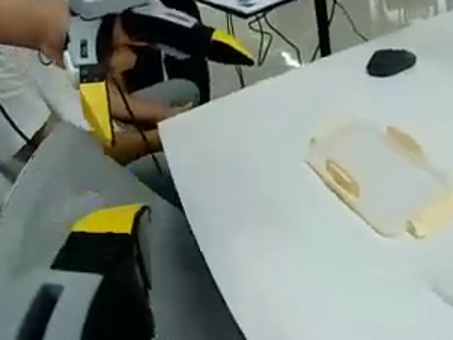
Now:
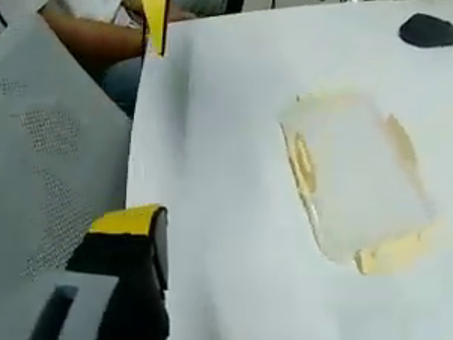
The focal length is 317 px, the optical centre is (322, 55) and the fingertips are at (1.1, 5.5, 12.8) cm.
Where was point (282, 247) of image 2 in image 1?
[349, 243]
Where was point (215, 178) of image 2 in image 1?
[271, 218]
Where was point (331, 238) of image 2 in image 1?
[383, 223]
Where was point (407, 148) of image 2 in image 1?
[410, 143]
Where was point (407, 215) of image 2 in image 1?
[430, 190]
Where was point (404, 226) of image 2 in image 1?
[431, 198]
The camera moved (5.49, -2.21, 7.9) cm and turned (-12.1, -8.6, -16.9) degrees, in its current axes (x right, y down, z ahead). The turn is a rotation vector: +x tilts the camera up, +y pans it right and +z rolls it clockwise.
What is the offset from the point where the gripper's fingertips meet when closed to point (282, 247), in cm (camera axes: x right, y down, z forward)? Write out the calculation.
Match in image 1: (349, 243)
Lens distortion: large, but it mostly cancels out here
With the camera's turn undone = (349, 243) rotated by (12.1, 8.6, 16.9) degrees = (350, 170)
Shift in y = 170 - 247 = -77 px
Pixels from centre = 170 - 55 = 115 px
Depth = (focal length * move down - pixels from centre * move ahead) / shift = (317 * (-2.21) - 115 * 7.9) / (-77) = (-700.57 - 908.5) / (-77) = -1609.07 / (-77) = 20.9 cm
Right of the camera: about -3.1 cm
Down from the camera: about 14.6 cm
From the fingertips = (right, down, depth) - fingertips = (-3.1, 14.6, 20.9) - (1.1, 5.5, 12.8) = (-4.2, 9.1, 8.1) cm
Is that point where the fingertips would close? no
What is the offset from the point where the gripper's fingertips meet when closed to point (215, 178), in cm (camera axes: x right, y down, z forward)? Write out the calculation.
Match in image 1: (271, 218)
Lens distortion: large, but it mostly cancels out here
With the camera's turn undone = (271, 218) rotated by (12.1, 8.6, 16.9) degrees = (289, 126)
Shift in x = 289 - 215 = 74 px
Pixels from centre = 289 - 322 = -33 px
Depth = (focal length * move right - pixels from centre * move ahead) / shift = (317 * 5.49 - (-33) * 7.9) / 74 = (1740.33 - (-260.7)) / 74 = 2001.03 / 74 = 27.0 cm
Right of the camera: about -10.0 cm
Down from the camera: about 11.5 cm
From the fingertips = (right, down, depth) - fingertips = (-10.0, 11.5, 27.0) - (1.1, 5.5, 12.8) = (-11.1, 6.0, 14.2) cm
Is that point where the fingertips would close? no
